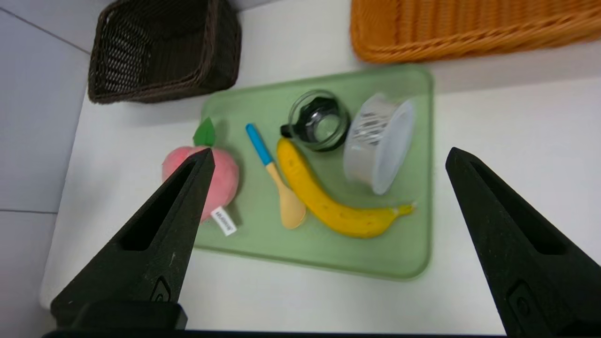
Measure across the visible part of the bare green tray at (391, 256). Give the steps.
Real span ≈ 27.1 cm
Edges: (312, 265), (317, 78)
Span in pixels = √((317 − 312)² + (265 − 78)²) = 187 px
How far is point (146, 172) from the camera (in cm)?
59.7
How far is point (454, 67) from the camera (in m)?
0.38
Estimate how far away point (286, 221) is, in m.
0.43
